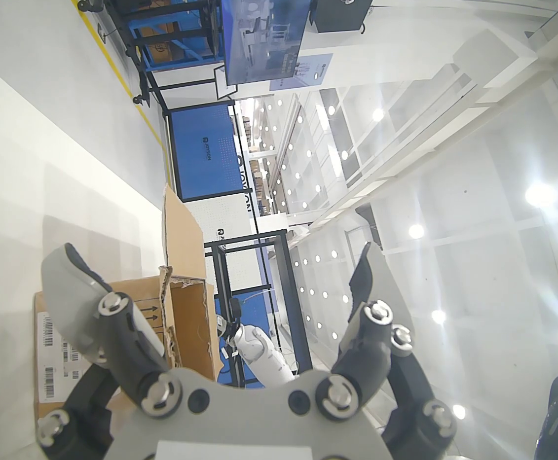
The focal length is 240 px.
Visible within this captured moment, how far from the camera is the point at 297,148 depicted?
5.871 meters

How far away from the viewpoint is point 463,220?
4938 mm

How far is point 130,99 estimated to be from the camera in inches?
87.81

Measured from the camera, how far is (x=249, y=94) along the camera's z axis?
3576 mm

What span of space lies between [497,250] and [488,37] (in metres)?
3.478

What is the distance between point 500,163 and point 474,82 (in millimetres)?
1631

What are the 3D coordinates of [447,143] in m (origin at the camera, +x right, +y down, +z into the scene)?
(3.660, -1.890, 5.431)

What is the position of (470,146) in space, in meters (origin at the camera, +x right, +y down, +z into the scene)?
(3.942, -1.717, 5.128)

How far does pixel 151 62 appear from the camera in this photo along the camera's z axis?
8.821 ft

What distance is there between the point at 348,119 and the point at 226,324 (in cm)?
556.4

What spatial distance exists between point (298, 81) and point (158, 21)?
2129 mm

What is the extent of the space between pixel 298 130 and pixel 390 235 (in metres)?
3.259

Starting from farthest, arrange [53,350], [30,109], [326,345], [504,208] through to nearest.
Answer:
1. [326,345]
2. [504,208]
3. [30,109]
4. [53,350]

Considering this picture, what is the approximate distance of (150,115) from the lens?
9.340ft

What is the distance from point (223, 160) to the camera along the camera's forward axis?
11.711ft

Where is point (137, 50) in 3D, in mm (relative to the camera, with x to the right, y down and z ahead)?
(-1502, -1936, 2304)

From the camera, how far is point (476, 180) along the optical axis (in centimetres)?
493.8

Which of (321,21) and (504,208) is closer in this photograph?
(321,21)

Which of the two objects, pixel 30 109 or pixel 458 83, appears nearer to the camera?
pixel 30 109

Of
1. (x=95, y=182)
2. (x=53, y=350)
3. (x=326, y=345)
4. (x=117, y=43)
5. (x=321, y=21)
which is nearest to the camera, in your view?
(x=53, y=350)

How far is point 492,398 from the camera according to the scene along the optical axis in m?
4.223

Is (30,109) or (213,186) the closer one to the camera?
(30,109)

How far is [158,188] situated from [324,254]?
471.4cm
